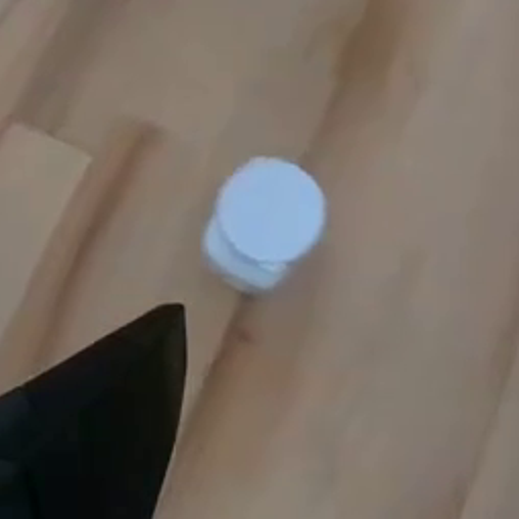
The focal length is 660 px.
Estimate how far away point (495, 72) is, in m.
0.360
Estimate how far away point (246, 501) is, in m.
0.305
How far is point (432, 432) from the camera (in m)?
0.323
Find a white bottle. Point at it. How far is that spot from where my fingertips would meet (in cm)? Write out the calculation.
Where the fingertips would meet: at (372, 343), depth ≈ 11.0 cm
White bottle: at (268, 219), depth ≈ 24.3 cm
Forward = object depth - fingertip depth = 24.3 - 11.0 = 13.3 cm
Right of the fingertips ≈ -2.6 cm
Down from the fingertips ≈ -2.2 cm
Total distance = √(forward² + right² + down²) = √(13.3² + (-2.6)² + (-2.2)²) = 13.7 cm
